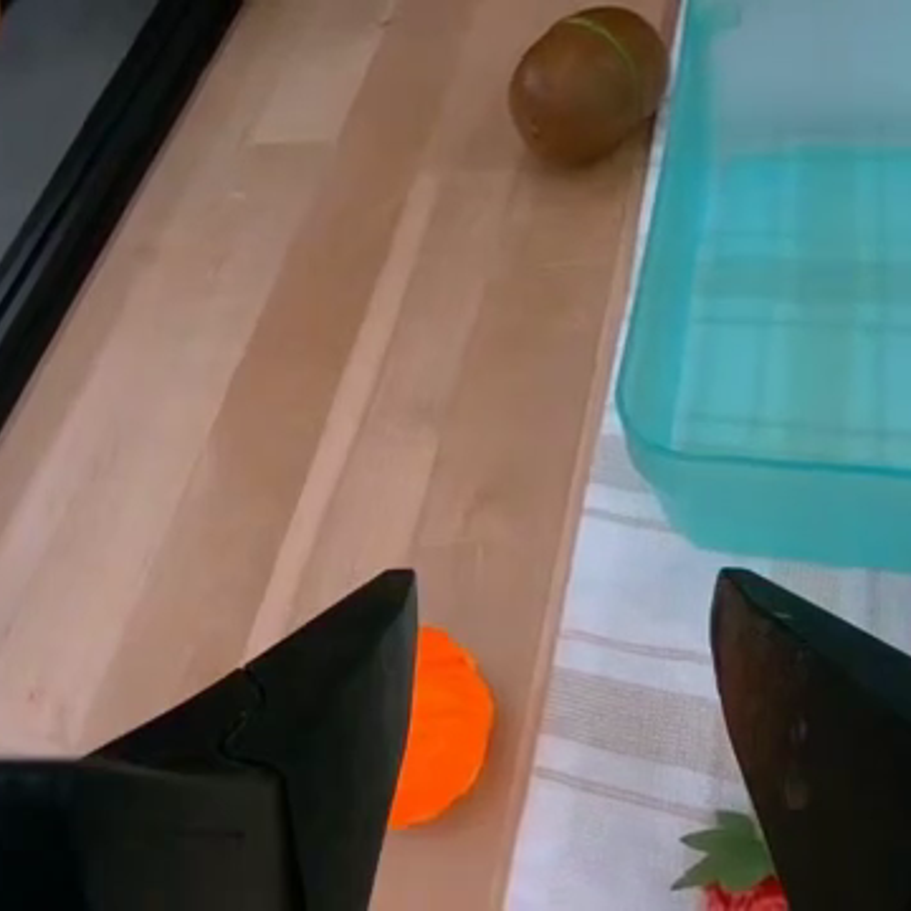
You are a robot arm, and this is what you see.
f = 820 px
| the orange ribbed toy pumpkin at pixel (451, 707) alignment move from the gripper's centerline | left: 2cm; down: 7cm |
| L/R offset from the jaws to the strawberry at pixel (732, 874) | right: 5cm |
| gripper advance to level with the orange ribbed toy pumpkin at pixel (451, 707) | 8cm |
